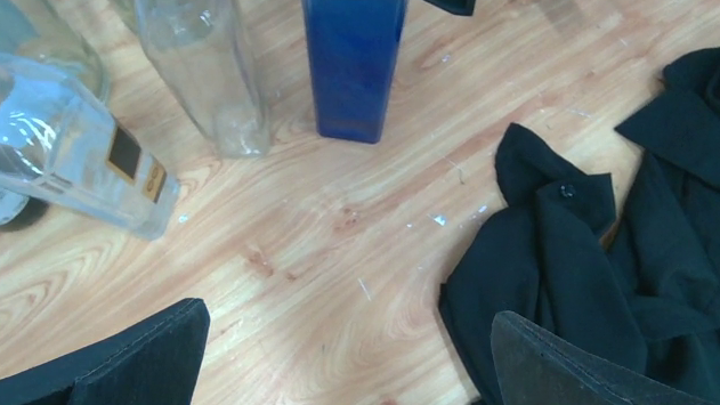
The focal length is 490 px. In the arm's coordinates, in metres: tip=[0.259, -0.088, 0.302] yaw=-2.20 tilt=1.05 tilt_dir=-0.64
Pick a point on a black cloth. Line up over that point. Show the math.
Black cloth: at (662, 301)
Where the gripper would land: (343, 333)
Error right in the picture ≈ 0.251 m
Error up in the picture ≈ 0.028 m
Picture right, in the arm's axes = (cos(yaw), sin(yaw)) = (cos(-2.20), sin(-2.20)) = (-0.589, -0.808)
Picture up, in the arm's axes = (-sin(yaw), cos(yaw)) = (0.808, -0.589)
Move = error right · picture right + error up · picture up = 0.251 · (-0.589, -0.808) + 0.028 · (0.808, -0.589) = (-0.125, -0.219) m
Goal = tip + move = (0.259, -0.088) + (-0.125, -0.219) = (0.134, -0.307) m
Length of the move = √((-0.125)² + (-0.219)²) = 0.252 m
Lined up before the move (within 0.02 m)? 0.252 ≥ 0.02, so no
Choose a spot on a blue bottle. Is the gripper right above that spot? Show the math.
Blue bottle: at (356, 7)
Where the gripper would land: (343, 333)
Error right in the picture ≈ 0.001 m
Error up in the picture ≈ 0.172 m
Picture right, in the arm's axes = (cos(yaw), sin(yaw)) = (cos(-2.20), sin(-2.20)) = (-0.589, -0.808)
Picture up, in the arm's axes = (-sin(yaw), cos(yaw)) = (0.808, -0.589)
Move = error right · picture right + error up · picture up = 0.001 · (-0.589, -0.808) + 0.172 · (0.808, -0.589) = (0.138, -0.102) m
Goal = tip + move = (0.259, -0.088) + (0.138, -0.102) = (0.397, -0.190) m
Length of the move = √(0.138² + (-0.102)²) = 0.172 m
Lined up (within 0.02 m)? 0.172 ≥ 0.02, so no
